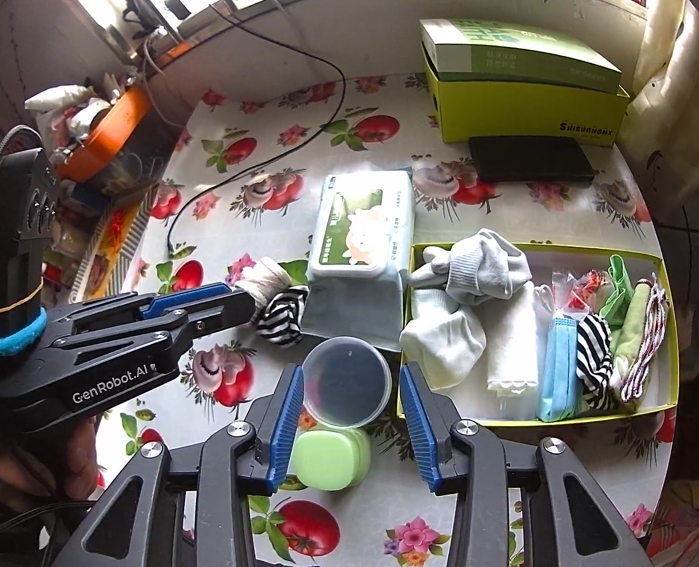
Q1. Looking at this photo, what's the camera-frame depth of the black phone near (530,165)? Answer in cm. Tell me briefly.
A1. It's about 29.3 cm away.

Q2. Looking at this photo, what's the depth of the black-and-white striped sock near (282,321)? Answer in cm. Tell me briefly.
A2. The depth is 28.7 cm.

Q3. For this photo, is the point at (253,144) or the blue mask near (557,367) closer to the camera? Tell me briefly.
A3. Closer: the blue mask near (557,367)

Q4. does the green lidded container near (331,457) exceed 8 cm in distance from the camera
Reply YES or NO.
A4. YES

